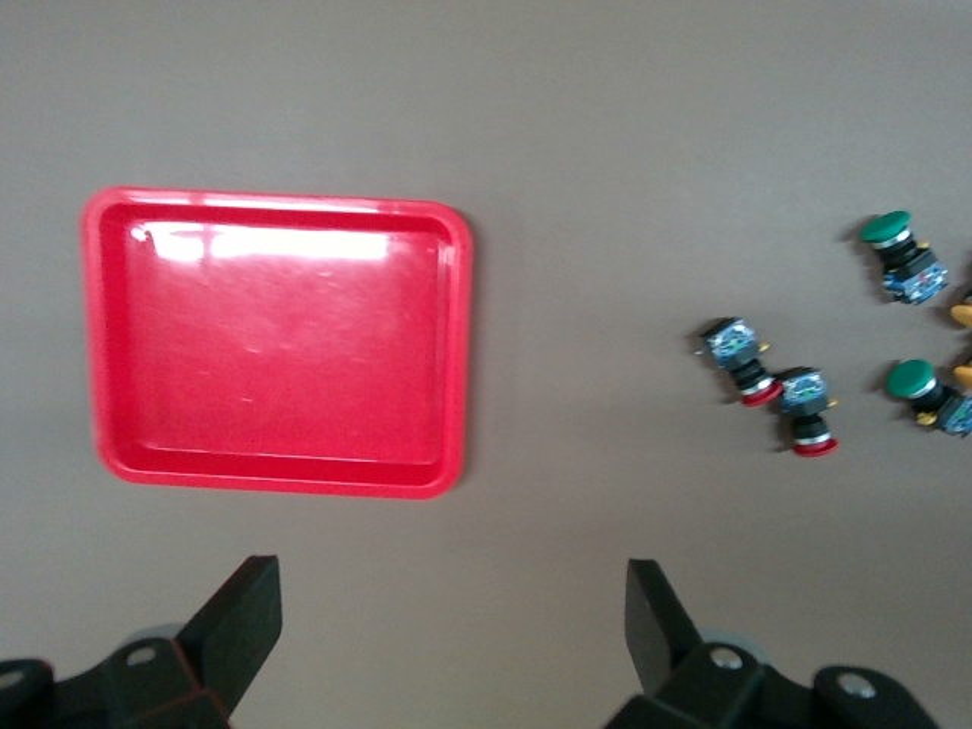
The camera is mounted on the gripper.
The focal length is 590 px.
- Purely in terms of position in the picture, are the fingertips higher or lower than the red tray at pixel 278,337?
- In the picture, the fingertips appear lower than the red tray at pixel 278,337.
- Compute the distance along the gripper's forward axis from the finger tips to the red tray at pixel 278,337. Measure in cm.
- 38.3 cm more.
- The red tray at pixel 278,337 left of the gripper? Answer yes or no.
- Yes.
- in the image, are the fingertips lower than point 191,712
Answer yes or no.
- No.
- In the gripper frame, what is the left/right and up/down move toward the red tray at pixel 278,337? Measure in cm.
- Move 18.5 cm left and 5.9 cm up.
